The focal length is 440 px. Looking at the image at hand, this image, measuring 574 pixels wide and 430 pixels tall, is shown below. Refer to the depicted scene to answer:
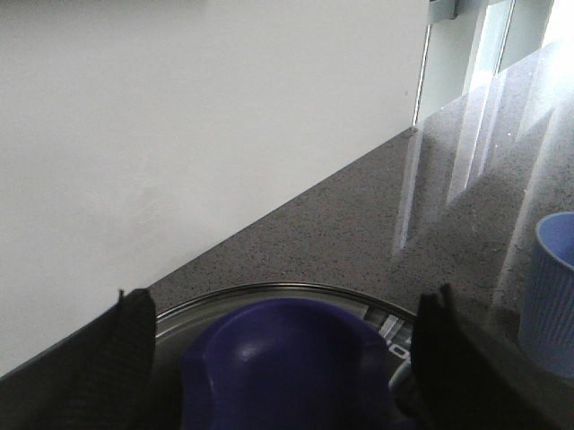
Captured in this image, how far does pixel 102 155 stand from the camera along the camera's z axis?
336 mm

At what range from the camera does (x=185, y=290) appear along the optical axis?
0.42 m

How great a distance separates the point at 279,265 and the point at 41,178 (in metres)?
0.23

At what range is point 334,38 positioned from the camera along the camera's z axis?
0.50m

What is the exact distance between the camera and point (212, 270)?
44.2cm

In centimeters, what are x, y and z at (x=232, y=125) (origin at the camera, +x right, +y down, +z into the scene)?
(-5.3, -6.9, 42.7)

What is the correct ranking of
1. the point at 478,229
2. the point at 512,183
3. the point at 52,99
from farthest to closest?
1. the point at 512,183
2. the point at 478,229
3. the point at 52,99

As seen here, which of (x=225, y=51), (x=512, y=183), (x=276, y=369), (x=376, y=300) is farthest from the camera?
(x=512, y=183)

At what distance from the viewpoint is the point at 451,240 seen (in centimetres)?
48.6

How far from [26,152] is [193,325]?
0.19 m

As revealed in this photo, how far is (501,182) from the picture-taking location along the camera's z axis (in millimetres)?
591

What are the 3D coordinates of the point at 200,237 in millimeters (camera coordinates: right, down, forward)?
(-89, 42, 454)

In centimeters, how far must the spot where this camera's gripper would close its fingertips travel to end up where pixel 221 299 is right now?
9.4

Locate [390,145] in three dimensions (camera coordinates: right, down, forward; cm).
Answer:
(16.0, -8.0, 68.6)

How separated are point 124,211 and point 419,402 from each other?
11.28 inches

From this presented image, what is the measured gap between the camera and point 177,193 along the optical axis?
0.41 meters

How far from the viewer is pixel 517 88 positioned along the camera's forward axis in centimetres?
90.7

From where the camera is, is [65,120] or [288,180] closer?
[65,120]

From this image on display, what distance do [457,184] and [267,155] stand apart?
0.879ft

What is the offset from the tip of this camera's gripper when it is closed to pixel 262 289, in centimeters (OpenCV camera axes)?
(-1.1, 1.0, 8.8)

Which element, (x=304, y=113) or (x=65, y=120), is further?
(x=304, y=113)

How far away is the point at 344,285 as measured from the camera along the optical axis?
426 millimetres

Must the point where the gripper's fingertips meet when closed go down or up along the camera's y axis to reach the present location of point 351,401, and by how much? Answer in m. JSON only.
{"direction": "down", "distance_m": 0.019}

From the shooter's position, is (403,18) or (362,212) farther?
(403,18)

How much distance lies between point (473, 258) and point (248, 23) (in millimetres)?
320

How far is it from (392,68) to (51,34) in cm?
45.8

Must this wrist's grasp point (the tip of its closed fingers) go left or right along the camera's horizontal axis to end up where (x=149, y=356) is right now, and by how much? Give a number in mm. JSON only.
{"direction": "left", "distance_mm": 32}
